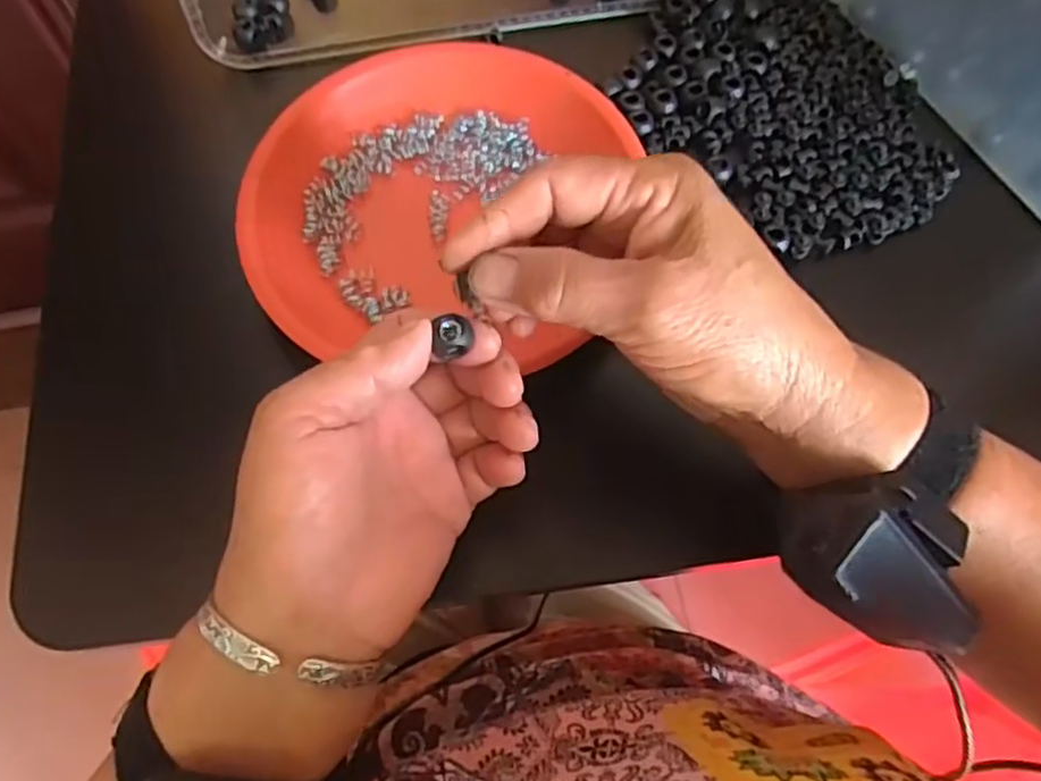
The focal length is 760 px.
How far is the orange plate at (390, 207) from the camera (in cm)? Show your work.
Edge pixels: (273, 322), (569, 69)
Physical size ≈ 19.3 cm
Apparent size = √((569 − 273)² + (322 − 69)²) = 389 px
Depth = focal length × physical size ÷ apparent size = 760 × 19.3 ÷ 389 = 37.7 cm
